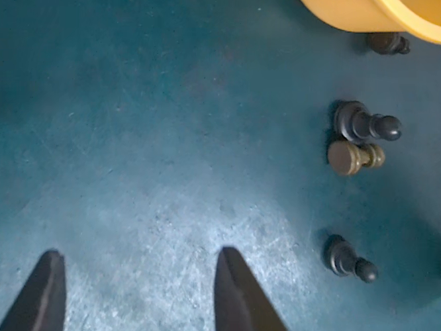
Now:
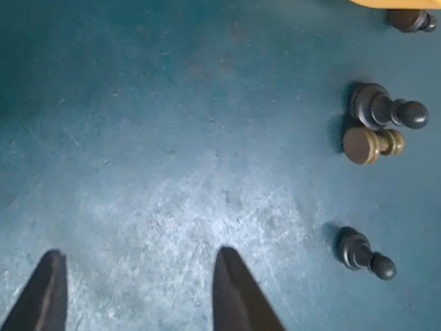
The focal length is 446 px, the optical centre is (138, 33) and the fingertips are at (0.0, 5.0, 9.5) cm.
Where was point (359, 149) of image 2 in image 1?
[342, 161]
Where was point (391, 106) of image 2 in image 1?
[369, 120]
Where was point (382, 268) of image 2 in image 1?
[365, 272]
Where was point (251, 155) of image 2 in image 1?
[243, 167]
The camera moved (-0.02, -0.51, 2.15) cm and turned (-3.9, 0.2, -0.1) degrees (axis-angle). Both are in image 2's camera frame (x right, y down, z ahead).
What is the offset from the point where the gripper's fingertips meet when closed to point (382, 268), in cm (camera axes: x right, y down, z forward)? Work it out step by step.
Same point in image 1: (365, 272)
Lens distortion: small
Without the rotation = (365, 272) rotated by (3.9, -0.2, 0.1) degrees = (355, 234)
Disparity in y = 234 − 268 = -34 px
Pixels from centre = 234 − 33 = 201 px
Depth = (focal length × move down − pixels from centre × move ahead) / disparity = (446 × (-0.51) − 201 × 2.15) / (-34) = (-227.46 − 432.15) / (-34) = -659.61 / (-34) = 19.4 cm
Right of the camera ≈ 10.6 cm
Down from the camera ≈ 9.6 cm
Offset = (right, down, depth) − fingertips = (10.6, 9.6, 19.4) − (0.0, 5.0, 9.5) = (10.6, 4.6, 9.9) cm
Would the fingertips close on that exact spot? no
